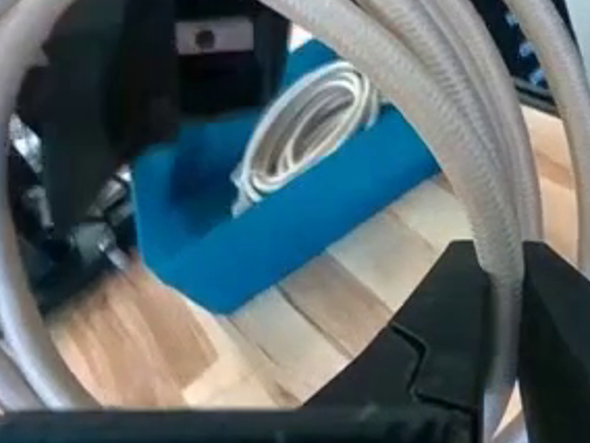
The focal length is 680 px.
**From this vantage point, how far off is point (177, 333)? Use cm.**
about 53.1cm

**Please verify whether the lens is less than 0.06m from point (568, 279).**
no

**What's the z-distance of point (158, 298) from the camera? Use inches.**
about 22.8in

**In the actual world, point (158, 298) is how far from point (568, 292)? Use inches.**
about 20.5in

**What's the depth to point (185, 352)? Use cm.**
about 51.0cm

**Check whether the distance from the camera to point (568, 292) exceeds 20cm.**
no

